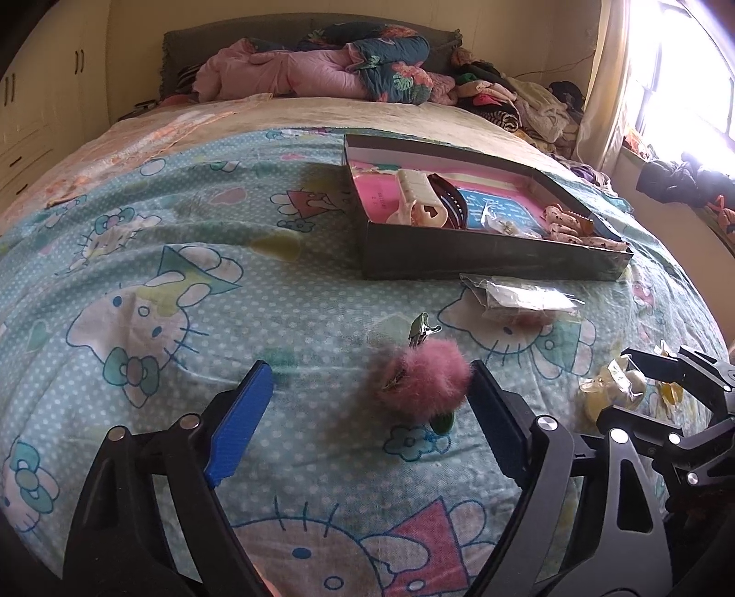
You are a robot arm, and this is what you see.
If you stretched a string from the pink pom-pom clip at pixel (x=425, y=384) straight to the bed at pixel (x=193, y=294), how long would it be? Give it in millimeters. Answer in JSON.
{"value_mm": 133}

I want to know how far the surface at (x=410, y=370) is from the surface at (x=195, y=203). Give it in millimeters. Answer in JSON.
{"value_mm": 250}

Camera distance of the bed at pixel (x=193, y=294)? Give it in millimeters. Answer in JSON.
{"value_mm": 142}

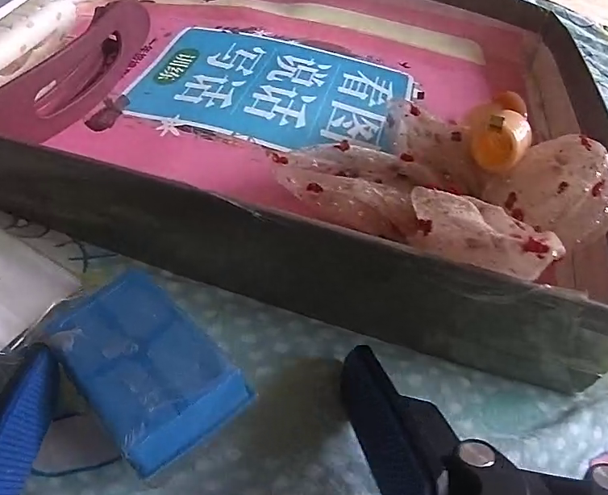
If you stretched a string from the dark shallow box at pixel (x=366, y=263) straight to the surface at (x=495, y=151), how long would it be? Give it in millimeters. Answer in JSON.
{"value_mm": 64}

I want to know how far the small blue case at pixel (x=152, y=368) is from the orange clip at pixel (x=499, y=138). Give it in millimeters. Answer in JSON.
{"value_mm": 118}

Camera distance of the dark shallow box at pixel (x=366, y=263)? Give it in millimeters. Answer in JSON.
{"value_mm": 116}

